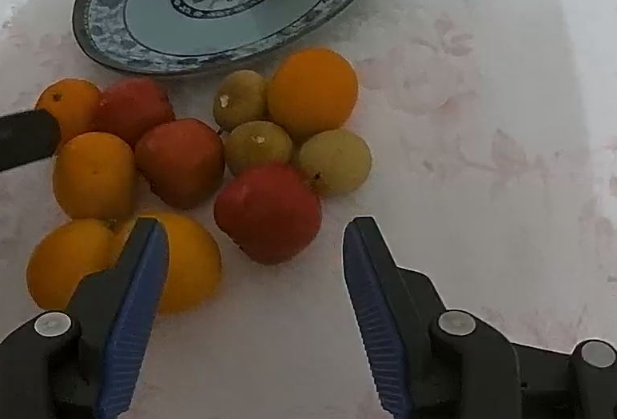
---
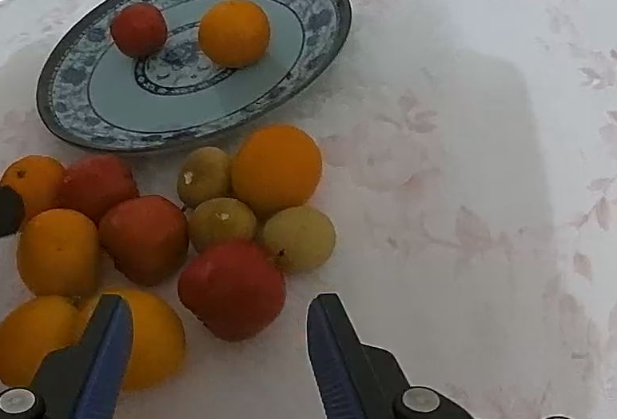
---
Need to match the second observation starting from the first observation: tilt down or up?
up
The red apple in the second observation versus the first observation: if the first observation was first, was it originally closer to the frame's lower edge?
no
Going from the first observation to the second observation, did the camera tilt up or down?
up
